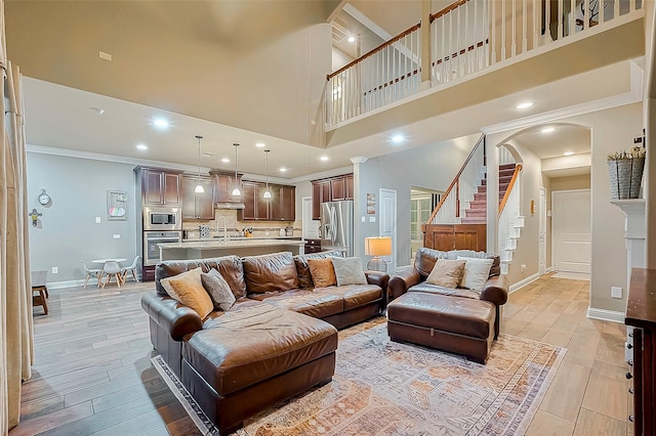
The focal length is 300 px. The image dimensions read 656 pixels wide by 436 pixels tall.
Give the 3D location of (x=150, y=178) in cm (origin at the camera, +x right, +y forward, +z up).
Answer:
(-392, 657, 87)

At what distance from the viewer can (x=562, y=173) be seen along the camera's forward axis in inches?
274

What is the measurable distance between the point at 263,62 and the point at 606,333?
5.79 m

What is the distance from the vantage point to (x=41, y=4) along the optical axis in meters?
3.06

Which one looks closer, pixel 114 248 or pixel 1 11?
pixel 1 11

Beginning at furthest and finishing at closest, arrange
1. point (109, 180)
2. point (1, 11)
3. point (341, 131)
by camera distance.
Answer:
1. point (109, 180)
2. point (341, 131)
3. point (1, 11)

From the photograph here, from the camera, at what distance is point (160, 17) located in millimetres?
3746

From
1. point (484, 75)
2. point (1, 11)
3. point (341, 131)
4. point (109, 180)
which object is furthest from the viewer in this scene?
point (109, 180)

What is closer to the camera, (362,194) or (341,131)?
(341,131)

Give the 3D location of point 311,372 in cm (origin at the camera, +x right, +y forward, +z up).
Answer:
(-12, 217, -112)

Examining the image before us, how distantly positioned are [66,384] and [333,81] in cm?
570

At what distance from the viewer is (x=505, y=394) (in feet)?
7.11

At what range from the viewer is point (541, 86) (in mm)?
3193

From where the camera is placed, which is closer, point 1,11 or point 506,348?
point 1,11

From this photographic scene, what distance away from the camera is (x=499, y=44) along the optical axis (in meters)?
4.34

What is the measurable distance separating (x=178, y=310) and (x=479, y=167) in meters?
6.82

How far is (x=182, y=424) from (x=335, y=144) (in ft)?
15.3

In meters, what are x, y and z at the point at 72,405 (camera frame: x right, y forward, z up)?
(-1.78, 2.08, -1.31)

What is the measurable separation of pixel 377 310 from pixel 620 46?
143 inches

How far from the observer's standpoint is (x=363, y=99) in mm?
6398

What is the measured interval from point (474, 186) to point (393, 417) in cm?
600

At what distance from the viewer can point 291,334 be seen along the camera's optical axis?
2123 millimetres

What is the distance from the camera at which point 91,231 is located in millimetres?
6188
